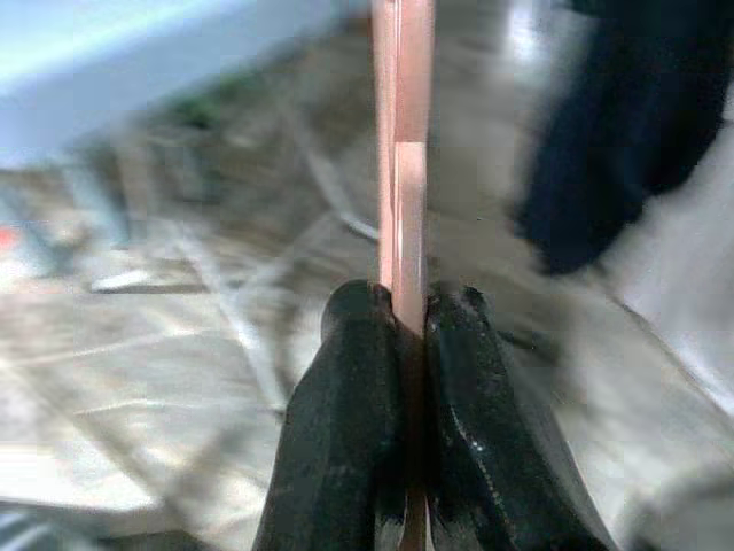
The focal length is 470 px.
Comparing the spot at column 231, row 372 and the spot at column 41, row 101, the more distant object is the spot at column 231, row 372.
The photo places the spot at column 99, row 377 at a depth of 0.92 m.
The estimated depth of the spot at column 707, row 256 from the camera is 0.86 m.
In camera coordinates, the spot at column 465, row 361 has a depth of 0.07 m.
The range from the camera to the spot at column 165, row 442 is 0.84 m.
The direct distance between the spot at column 41, row 101 and the spot at column 165, row 442 works out to 0.75 m.
